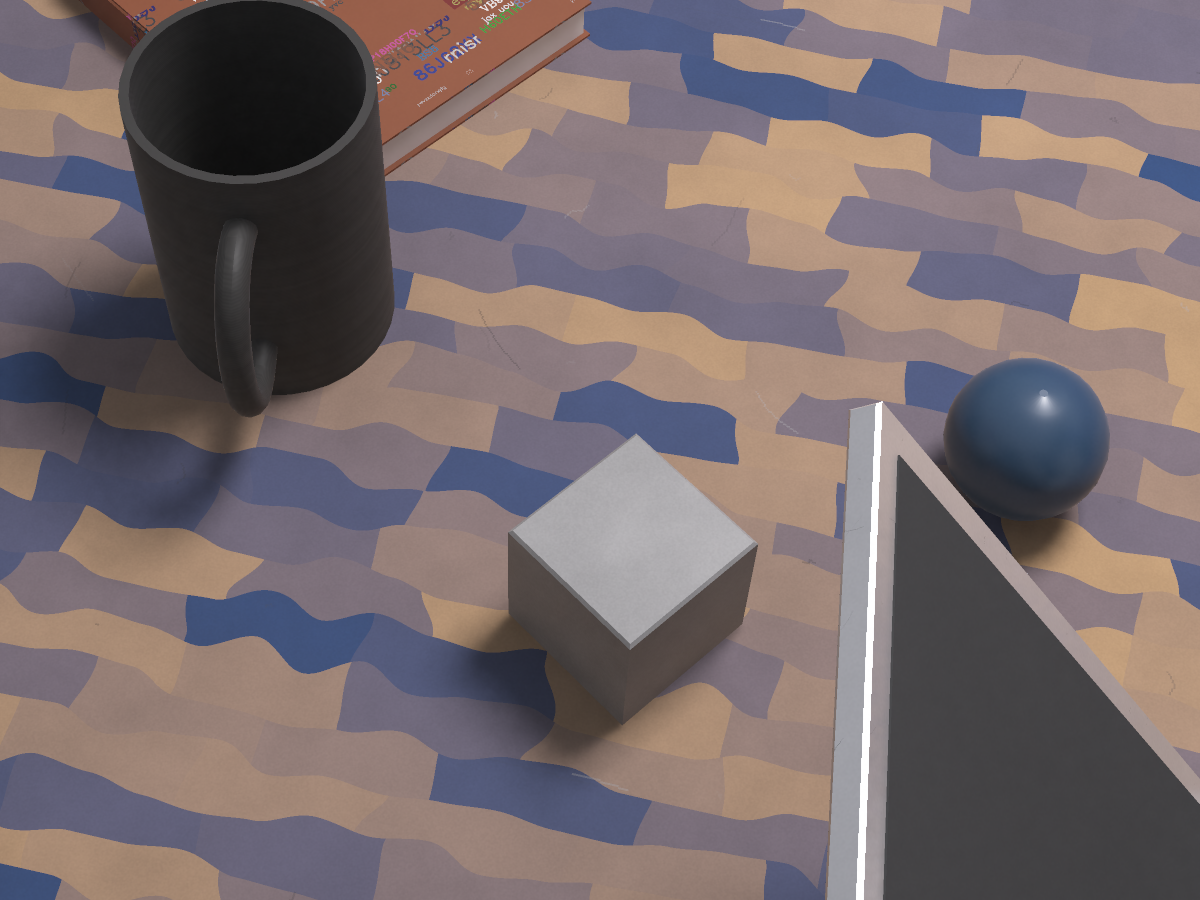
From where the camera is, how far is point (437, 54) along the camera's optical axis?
0.716 metres

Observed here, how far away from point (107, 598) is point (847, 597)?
28.4 centimetres

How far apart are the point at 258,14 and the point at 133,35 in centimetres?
13.4

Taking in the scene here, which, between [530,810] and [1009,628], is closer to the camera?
[1009,628]

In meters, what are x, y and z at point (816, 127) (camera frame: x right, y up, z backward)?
(0.077, 0.115, -0.726)

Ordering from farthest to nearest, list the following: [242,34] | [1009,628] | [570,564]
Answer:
[242,34] → [570,564] → [1009,628]

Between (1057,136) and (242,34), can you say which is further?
(1057,136)

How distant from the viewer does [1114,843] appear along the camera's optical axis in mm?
497

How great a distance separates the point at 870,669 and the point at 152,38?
0.316 m

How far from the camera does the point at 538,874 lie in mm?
571

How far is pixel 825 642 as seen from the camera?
61.4cm

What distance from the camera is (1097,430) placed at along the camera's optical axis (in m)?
0.609

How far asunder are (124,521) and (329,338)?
85mm

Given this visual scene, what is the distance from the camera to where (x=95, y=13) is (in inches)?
29.24

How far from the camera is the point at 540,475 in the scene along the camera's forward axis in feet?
2.109

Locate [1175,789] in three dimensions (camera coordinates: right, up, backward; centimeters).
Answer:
(15.6, -9.2, -54.9)

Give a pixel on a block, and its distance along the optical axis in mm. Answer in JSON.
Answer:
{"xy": [629, 577], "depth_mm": 566}

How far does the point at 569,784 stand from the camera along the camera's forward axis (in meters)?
0.586
